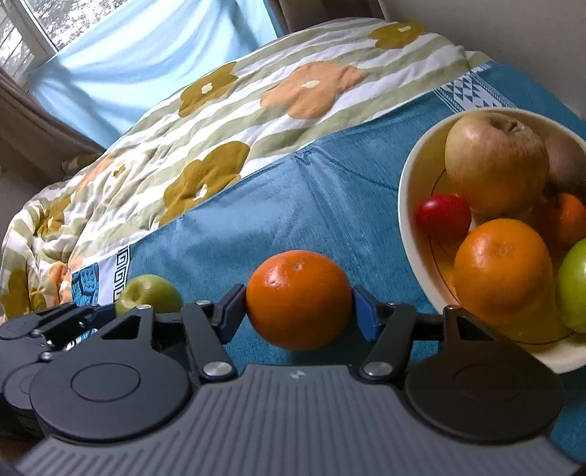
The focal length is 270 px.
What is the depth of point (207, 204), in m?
0.270
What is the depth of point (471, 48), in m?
0.667
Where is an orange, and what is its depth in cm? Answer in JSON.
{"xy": [299, 300], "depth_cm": 11.5}
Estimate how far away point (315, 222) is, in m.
0.212
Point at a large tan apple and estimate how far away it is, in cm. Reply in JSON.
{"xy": [494, 164], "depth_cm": 11.6}
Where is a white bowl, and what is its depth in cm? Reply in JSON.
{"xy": [410, 204], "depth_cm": 15.5}
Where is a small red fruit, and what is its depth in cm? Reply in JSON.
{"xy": [443, 216], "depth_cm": 14.4}
